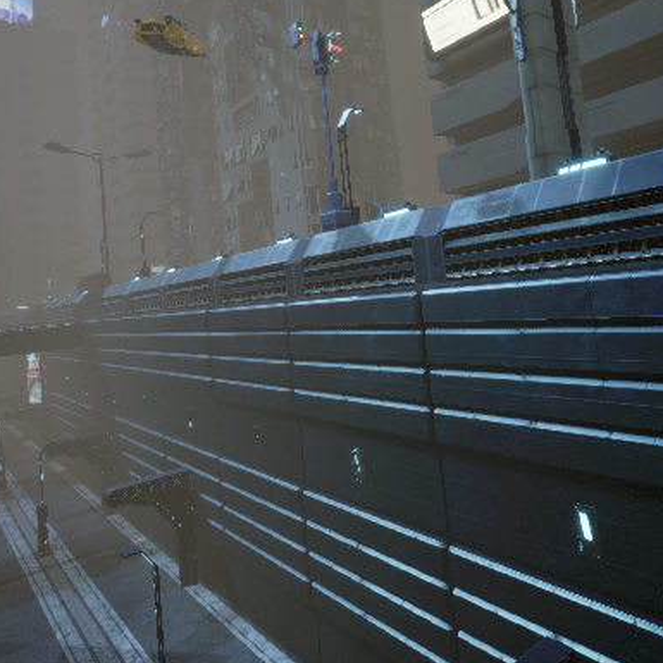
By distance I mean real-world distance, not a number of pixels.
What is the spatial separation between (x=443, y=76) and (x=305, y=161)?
51.3 ft

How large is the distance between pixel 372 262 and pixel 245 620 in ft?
50.8

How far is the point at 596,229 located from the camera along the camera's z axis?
414 inches

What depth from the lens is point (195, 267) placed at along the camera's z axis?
2574cm

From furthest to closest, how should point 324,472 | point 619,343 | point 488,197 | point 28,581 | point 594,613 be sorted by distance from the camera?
point 28,581 → point 324,472 → point 488,197 → point 594,613 → point 619,343

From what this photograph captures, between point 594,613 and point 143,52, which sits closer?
point 594,613

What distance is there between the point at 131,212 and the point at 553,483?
70.1m

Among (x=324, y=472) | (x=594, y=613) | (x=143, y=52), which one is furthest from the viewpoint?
(x=143, y=52)

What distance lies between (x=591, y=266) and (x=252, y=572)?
56.7 feet

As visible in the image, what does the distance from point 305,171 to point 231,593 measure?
27975mm

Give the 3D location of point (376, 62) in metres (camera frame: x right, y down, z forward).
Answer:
(4.10, -24.64, 47.41)

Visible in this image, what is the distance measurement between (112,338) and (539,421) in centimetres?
2829

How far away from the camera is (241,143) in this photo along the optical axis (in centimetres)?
4727

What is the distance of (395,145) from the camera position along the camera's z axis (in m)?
48.7

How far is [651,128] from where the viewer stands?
65.8 ft

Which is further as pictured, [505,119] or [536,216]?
[505,119]

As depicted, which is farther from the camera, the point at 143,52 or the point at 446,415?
the point at 143,52

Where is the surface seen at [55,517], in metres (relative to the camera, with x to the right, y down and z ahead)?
(-17.18, 11.25, 36.03)

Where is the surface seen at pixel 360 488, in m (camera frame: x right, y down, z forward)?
(0.82, 4.31, 16.52)

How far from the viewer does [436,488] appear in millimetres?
14164

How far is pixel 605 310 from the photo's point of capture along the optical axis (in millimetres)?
9976

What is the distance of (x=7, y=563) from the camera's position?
29.9 metres

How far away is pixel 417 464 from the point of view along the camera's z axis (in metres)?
14.6
